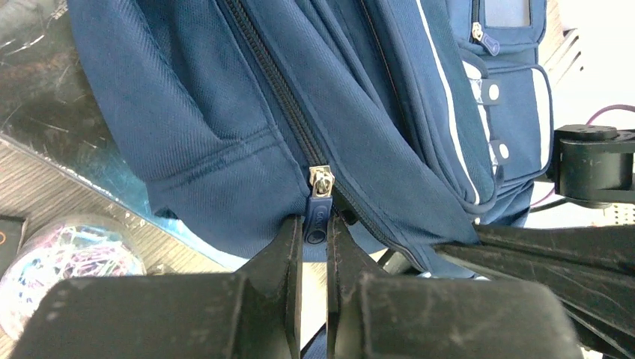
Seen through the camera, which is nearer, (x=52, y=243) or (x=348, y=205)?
(x=348, y=205)

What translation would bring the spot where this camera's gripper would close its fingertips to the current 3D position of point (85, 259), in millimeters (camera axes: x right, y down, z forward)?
(-116, 22, 15)

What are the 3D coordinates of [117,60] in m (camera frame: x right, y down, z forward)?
(-0.075, -0.045, 0.119)

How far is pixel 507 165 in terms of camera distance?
0.321 m

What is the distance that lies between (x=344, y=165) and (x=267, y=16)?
0.062 m

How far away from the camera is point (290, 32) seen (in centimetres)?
11.6

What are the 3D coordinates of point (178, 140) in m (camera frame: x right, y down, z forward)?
(-0.052, -0.015, 0.120)

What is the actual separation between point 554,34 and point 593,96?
7.14 inches

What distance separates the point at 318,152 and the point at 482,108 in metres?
0.242

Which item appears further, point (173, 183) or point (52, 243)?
point (52, 243)

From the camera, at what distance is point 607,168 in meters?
0.331

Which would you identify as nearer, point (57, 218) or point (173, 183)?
point (173, 183)

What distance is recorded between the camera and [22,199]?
17.9cm

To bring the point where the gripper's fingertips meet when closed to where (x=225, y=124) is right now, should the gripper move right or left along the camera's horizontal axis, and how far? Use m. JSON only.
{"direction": "left", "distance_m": 0.032}

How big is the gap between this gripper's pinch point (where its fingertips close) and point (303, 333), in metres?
0.196

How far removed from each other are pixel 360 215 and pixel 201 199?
6.6 centimetres

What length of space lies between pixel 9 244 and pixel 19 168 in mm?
41

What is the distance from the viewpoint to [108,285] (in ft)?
0.110

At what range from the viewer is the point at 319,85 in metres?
0.119

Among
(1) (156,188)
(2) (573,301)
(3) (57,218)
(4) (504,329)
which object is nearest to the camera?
(4) (504,329)

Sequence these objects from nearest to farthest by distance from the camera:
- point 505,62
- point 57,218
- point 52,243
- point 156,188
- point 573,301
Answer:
point 573,301 < point 156,188 < point 52,243 < point 57,218 < point 505,62

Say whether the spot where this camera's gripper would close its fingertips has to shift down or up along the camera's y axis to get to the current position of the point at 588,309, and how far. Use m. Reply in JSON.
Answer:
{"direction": "down", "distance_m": 0.026}

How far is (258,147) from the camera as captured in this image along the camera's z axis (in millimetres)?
124

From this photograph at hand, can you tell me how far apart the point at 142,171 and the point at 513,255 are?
0.150 meters

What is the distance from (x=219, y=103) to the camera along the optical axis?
12.3 cm

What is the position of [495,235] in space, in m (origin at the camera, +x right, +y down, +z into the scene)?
(0.074, 0.023, 0.134)

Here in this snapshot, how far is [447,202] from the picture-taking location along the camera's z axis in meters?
0.134
